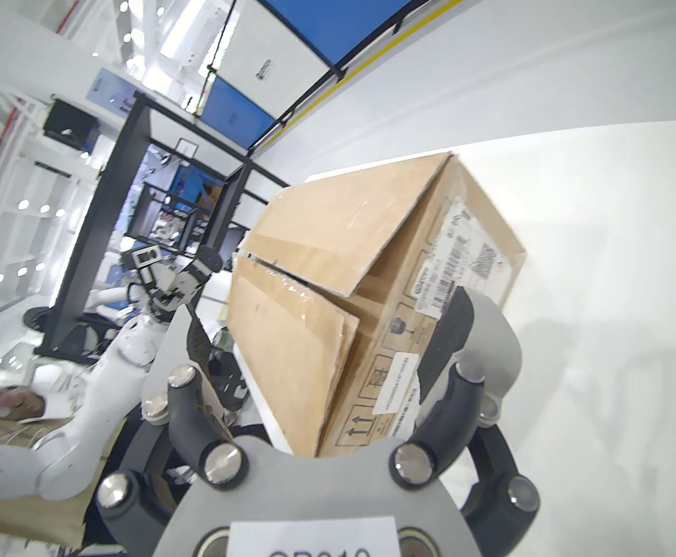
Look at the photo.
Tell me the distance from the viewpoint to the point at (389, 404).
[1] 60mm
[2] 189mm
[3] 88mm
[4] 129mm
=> [2] 189mm
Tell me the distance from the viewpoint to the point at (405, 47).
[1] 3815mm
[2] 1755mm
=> [2] 1755mm
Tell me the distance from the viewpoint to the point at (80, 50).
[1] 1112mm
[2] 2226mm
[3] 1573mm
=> [2] 2226mm
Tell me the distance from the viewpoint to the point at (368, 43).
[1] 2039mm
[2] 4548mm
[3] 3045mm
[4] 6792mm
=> [1] 2039mm
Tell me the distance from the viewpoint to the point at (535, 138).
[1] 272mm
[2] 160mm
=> [1] 272mm
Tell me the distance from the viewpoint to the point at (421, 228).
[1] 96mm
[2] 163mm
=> [2] 163mm
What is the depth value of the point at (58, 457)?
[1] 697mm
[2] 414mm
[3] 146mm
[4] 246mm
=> [2] 414mm
